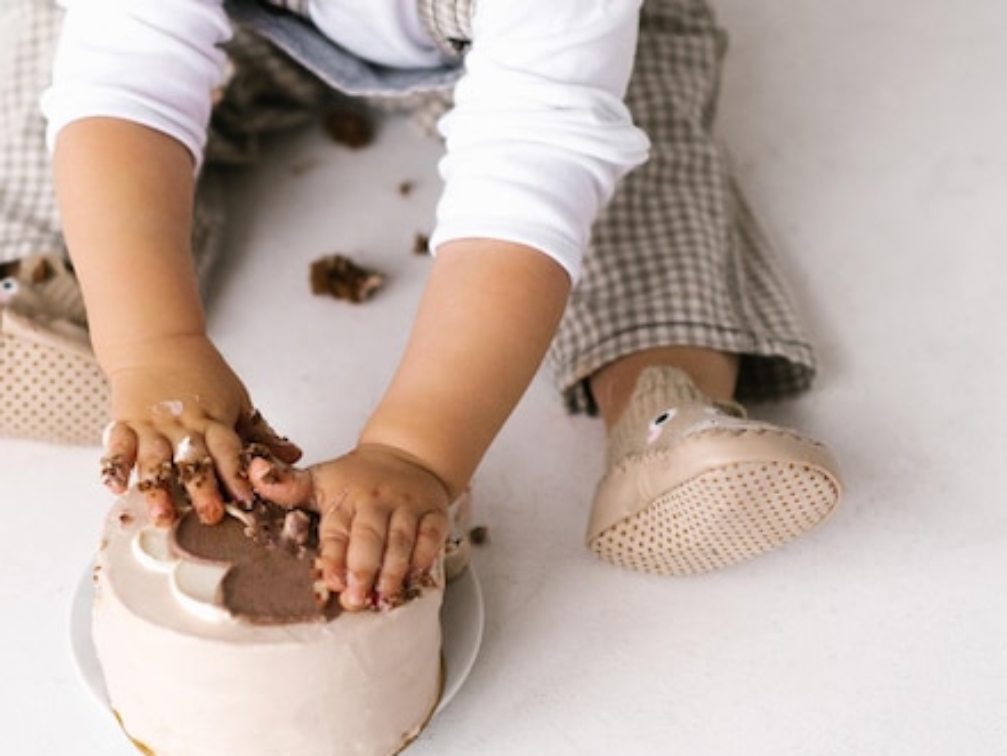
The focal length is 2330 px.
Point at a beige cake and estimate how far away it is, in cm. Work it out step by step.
Pixel: (256, 654)
Edge pixels: (97, 585), (425, 722)
Size in the image = √((425 - 97)² + (722 - 585)²) = 355 px
Real size ≈ 13.5 cm
Distance = focal length · real size / size in the image = 2330 · 13.5 / 355 = 88.6 cm
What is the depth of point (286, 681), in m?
0.87
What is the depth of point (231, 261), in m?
1.17
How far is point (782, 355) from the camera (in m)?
1.06
